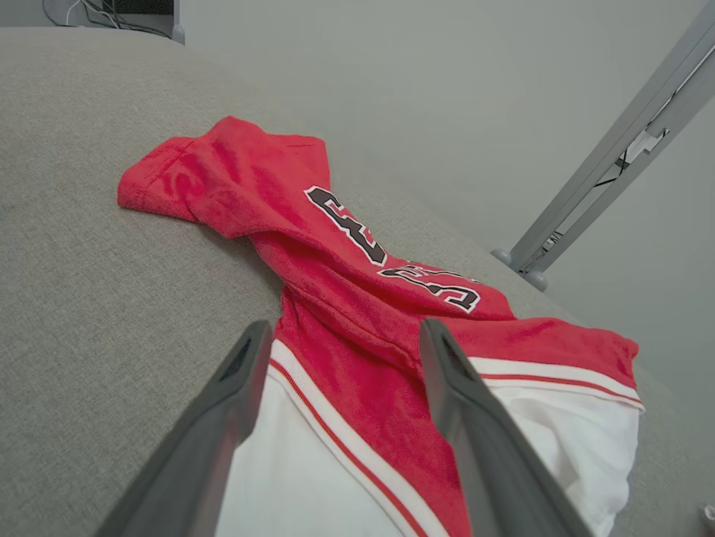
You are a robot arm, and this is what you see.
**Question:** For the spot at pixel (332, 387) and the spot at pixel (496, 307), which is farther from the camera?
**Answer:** the spot at pixel (496, 307)

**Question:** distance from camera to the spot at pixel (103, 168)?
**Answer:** about 27.0 centimetres

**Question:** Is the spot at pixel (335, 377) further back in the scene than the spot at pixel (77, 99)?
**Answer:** no

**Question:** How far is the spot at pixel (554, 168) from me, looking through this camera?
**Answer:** about 57.3 centimetres

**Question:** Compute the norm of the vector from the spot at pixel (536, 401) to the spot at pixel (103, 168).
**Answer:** about 33.7 centimetres

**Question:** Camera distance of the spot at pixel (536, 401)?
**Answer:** about 21.3 centimetres

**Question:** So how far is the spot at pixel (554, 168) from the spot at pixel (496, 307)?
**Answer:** about 41.7 centimetres

